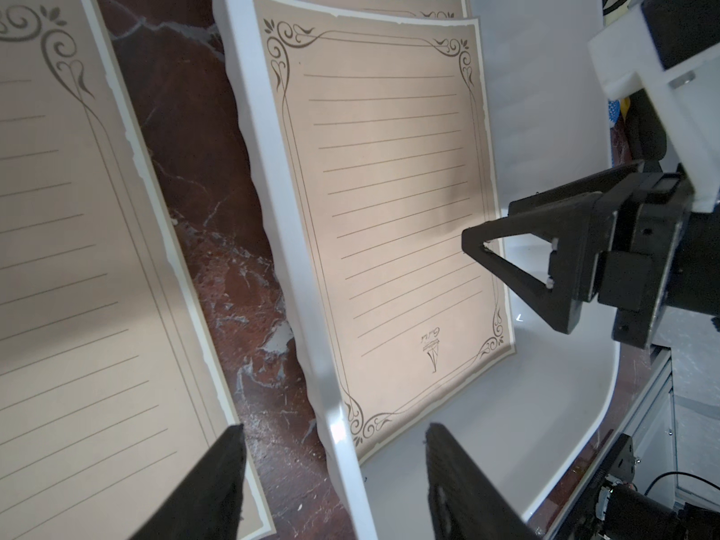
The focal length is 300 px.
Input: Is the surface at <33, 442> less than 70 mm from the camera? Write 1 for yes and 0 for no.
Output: 0
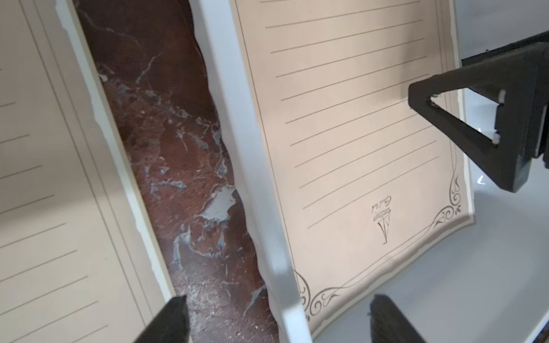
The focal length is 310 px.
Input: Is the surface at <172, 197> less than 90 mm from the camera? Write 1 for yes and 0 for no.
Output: 0
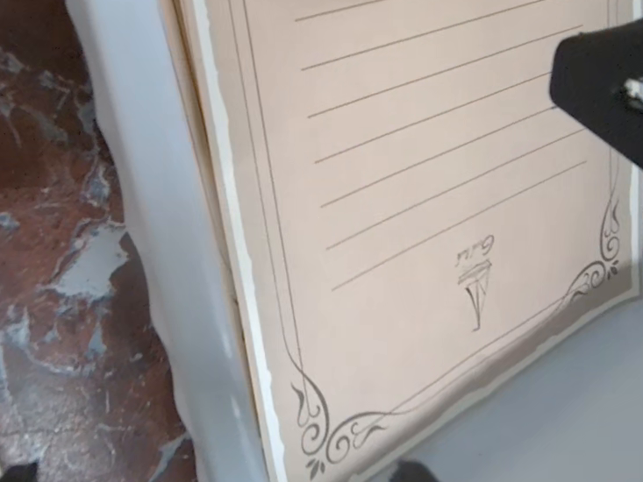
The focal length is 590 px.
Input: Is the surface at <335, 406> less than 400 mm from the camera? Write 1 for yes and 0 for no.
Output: 1
